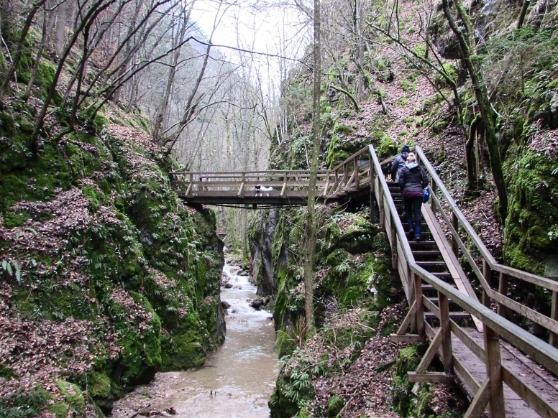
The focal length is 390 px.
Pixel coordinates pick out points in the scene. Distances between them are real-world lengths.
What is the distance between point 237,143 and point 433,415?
114 ft

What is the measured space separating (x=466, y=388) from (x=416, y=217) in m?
4.25

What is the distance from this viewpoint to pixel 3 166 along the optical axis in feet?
29.3

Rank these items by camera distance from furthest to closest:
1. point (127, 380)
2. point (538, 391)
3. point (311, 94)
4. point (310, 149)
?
point (311, 94) > point (310, 149) > point (127, 380) > point (538, 391)

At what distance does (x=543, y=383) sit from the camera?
3.97m

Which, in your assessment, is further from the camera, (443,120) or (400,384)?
(443,120)

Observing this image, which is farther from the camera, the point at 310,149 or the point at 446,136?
the point at 310,149

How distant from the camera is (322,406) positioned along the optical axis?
22.5ft

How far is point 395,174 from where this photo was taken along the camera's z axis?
30.1ft

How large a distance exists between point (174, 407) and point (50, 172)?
6.69 metres

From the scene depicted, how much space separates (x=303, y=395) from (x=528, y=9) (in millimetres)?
10039

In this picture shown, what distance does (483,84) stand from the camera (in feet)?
22.6

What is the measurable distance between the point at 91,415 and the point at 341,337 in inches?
200

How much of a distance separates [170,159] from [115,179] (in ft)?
19.1

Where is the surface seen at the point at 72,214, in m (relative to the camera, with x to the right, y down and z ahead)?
(-5.04, 0.12, 9.70)

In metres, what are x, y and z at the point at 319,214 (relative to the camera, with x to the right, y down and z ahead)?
(1.25, 0.16, 11.98)

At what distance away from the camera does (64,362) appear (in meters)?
7.85

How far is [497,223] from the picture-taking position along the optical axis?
753 centimetres

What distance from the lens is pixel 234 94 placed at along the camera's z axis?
127 feet

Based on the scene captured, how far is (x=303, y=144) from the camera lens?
22.5 m

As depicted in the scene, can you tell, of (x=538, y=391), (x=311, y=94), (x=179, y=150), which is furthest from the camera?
(x=179, y=150)

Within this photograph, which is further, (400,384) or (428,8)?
(428,8)

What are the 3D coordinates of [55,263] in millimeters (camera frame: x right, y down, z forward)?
(-4909, 1199, 8717)
